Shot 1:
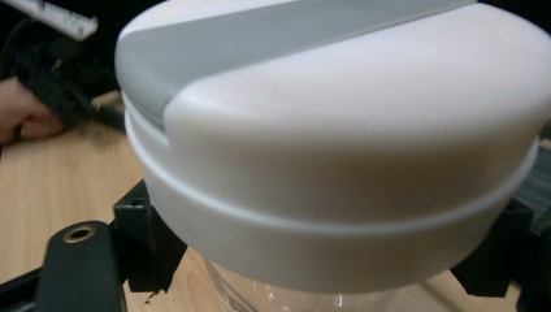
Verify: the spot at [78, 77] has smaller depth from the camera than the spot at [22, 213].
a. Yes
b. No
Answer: b
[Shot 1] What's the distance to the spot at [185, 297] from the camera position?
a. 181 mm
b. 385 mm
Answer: a
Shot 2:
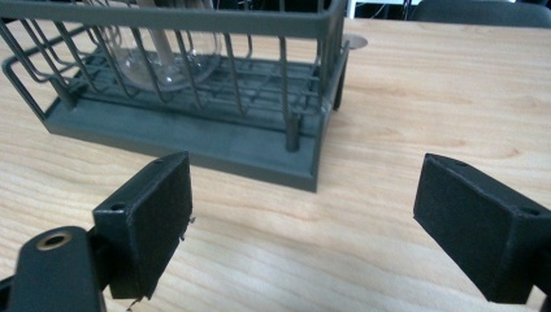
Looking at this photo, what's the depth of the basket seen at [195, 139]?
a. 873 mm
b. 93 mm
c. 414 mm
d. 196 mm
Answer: d
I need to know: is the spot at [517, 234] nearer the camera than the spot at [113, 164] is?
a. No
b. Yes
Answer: b
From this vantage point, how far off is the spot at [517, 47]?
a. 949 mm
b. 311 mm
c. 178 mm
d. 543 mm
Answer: b
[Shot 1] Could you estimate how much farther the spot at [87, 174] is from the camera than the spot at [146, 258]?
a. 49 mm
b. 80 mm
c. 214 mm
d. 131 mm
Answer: c
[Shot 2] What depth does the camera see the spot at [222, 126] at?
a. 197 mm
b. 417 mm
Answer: a
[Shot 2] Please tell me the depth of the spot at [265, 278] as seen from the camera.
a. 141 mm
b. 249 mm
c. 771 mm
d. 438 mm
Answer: a
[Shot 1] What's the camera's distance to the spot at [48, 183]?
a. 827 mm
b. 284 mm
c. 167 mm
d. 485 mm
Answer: b
